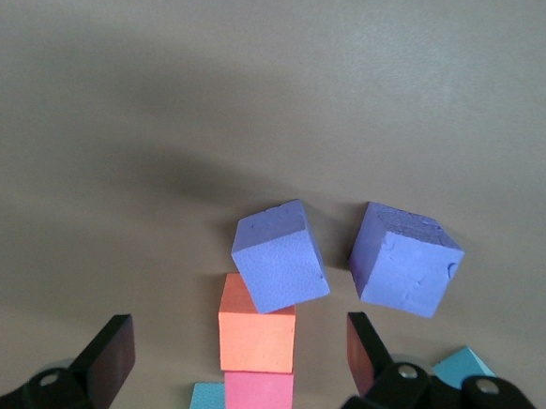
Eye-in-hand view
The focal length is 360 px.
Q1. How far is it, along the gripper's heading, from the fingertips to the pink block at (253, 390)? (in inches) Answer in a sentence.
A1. Counting only the direction the gripper points, the pink block at (253, 390) is ahead of the jaw tips by 5.2 inches.

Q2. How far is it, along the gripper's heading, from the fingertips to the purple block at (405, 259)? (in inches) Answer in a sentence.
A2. Counting only the direction the gripper points, the purple block at (405, 259) is ahead of the jaw tips by 3.9 inches.

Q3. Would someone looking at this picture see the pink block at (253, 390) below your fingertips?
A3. Yes.

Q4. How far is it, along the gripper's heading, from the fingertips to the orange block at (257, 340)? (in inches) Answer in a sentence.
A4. Counting only the direction the gripper points, the orange block at (257, 340) is ahead of the jaw tips by 4.8 inches.

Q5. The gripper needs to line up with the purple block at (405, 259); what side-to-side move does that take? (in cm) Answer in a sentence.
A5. Seen from the wrist camera, the purple block at (405, 259) is offset from the fingertips by 11.5 centimetres to the right.

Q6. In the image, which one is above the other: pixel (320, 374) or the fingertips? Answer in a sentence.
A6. The fingertips appear above pixel (320, 374) in the image.

